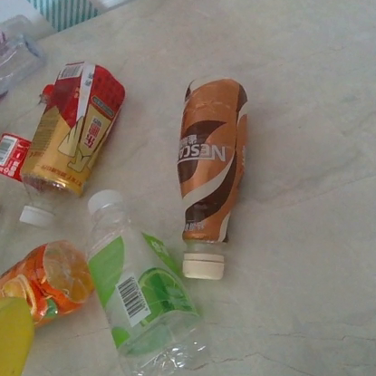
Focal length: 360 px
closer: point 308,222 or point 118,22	Point 308,222
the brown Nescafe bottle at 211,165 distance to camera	0.276 m
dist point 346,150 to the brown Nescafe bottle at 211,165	0.112 m
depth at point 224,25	0.406 m
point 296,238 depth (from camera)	0.274 m
